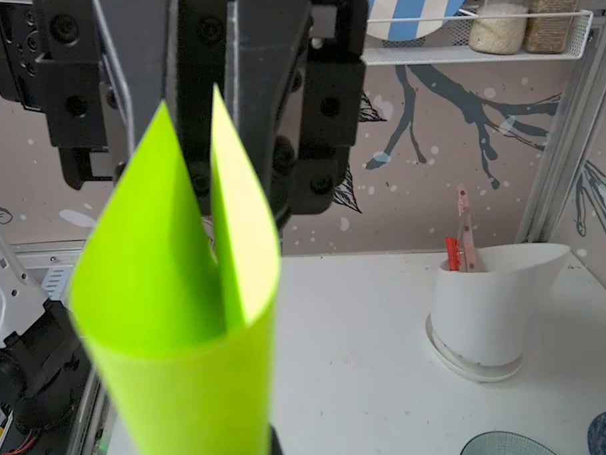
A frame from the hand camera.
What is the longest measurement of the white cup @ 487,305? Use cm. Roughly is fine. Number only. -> 16
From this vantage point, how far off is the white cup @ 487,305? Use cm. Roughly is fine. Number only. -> 50
